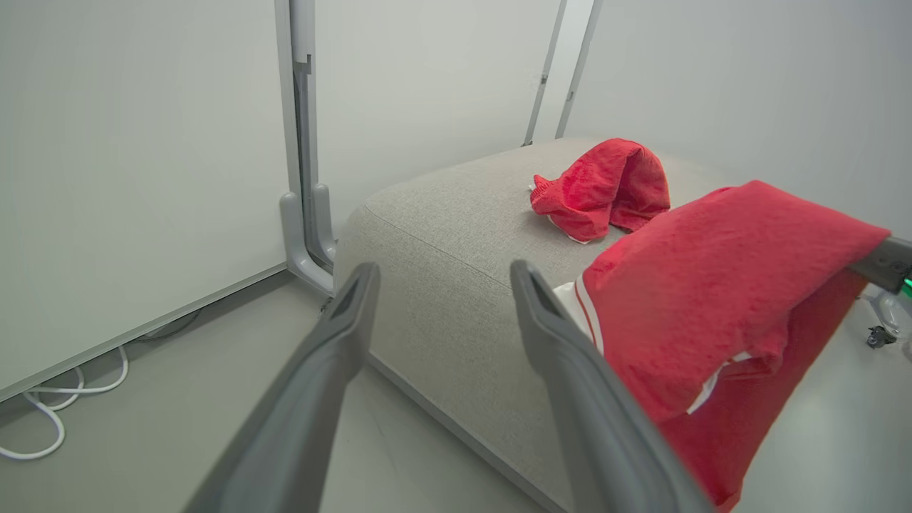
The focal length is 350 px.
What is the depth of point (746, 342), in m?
0.181
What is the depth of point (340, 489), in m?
0.486
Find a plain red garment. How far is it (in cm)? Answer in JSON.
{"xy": [609, 191], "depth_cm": 41.8}
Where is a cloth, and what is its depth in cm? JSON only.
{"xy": [717, 294], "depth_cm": 18.8}
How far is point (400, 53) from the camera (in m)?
0.804
